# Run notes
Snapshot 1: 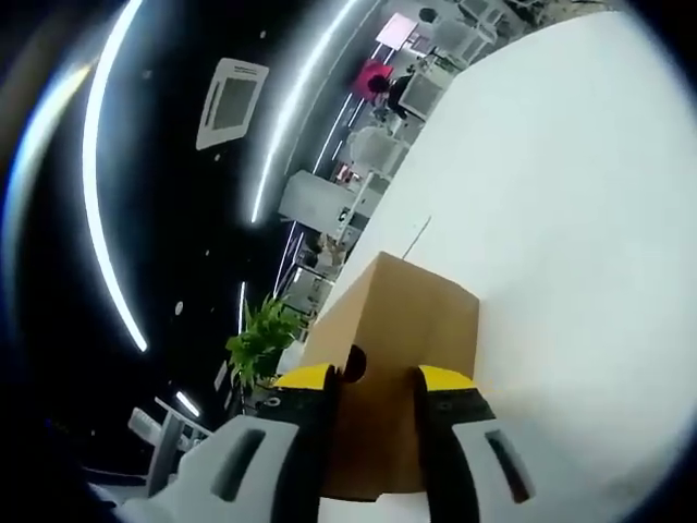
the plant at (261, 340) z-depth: 0.7 m
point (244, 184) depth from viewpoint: 2.9 m
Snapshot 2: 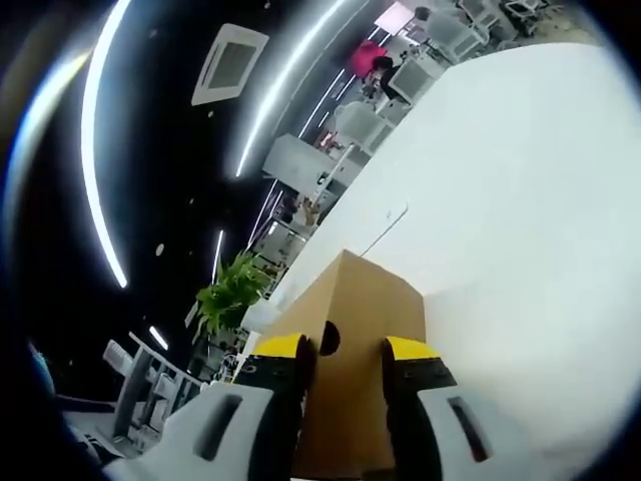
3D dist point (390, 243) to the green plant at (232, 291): 0.6 m
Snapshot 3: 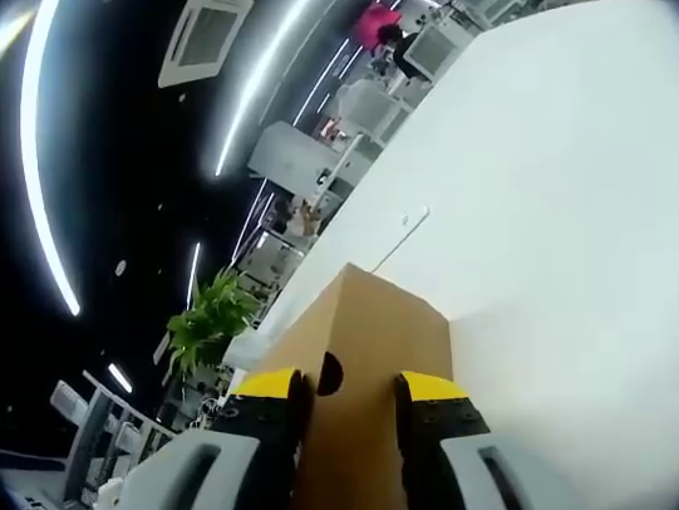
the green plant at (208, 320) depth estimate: 0.7 m
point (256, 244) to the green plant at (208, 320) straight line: 4.8 m
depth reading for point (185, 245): 3.9 m
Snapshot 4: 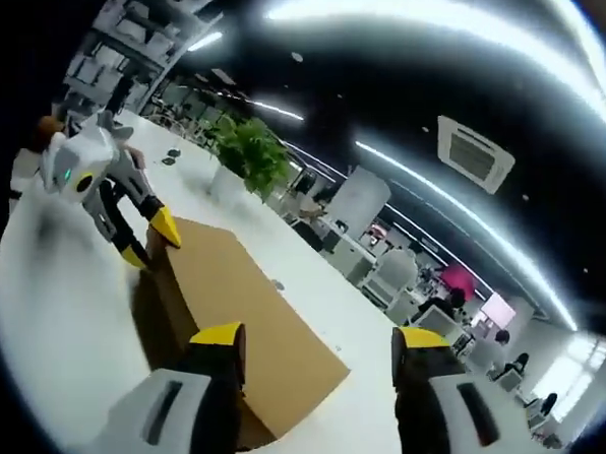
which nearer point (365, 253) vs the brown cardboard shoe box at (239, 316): The brown cardboard shoe box at (239, 316)
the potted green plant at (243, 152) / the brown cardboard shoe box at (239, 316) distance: 0.6 m
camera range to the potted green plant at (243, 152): 0.7 m
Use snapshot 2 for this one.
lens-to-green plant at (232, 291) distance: 0.7 m
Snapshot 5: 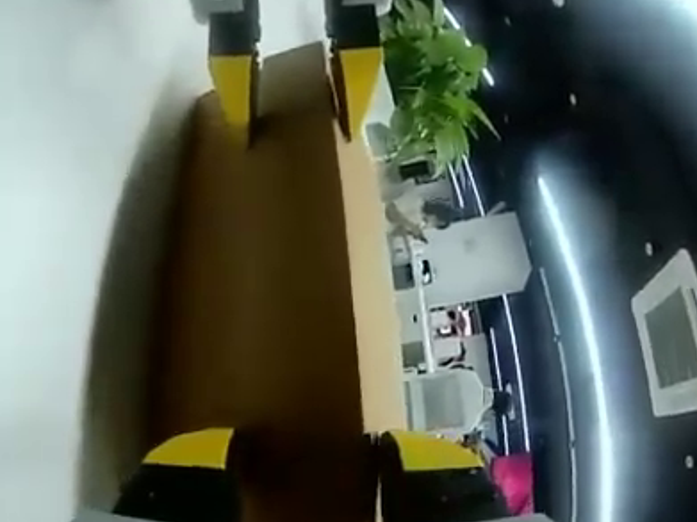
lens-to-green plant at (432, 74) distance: 0.6 m
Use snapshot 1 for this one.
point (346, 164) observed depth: 4.9 m
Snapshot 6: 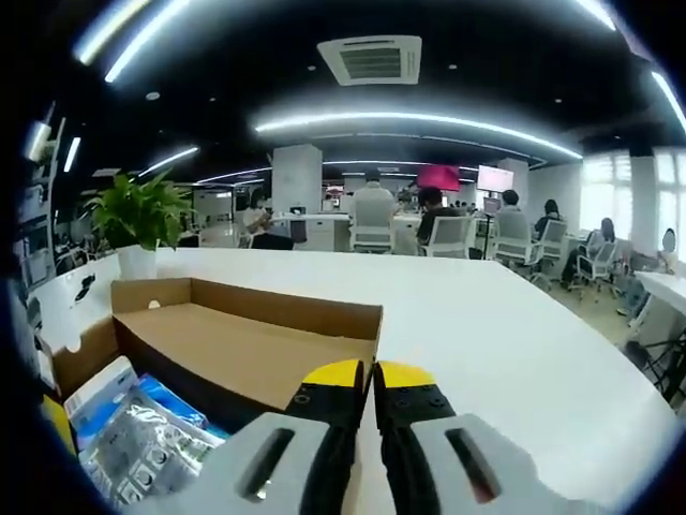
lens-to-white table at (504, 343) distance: 0.3 m
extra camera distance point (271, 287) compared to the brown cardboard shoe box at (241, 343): 0.3 m
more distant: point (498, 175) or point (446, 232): Point (498, 175)
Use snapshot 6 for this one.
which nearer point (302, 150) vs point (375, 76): Point (375, 76)
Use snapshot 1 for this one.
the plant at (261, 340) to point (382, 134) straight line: 2.2 m
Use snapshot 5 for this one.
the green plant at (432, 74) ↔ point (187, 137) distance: 0.6 m
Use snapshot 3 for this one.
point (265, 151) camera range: 4.6 m
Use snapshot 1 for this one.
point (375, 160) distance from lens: 2.2 m
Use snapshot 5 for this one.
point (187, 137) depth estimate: 0.2 m
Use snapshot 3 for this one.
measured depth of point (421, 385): 0.1 m
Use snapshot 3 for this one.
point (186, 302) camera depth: 4.7 m
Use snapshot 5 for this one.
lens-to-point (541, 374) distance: 4.5 m
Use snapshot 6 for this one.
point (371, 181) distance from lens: 2.4 m
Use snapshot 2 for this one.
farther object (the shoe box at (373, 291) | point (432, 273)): Point (432, 273)
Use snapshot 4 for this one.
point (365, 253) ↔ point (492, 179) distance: 2.1 m
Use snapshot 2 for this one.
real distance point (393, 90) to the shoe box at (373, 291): 2.2 m
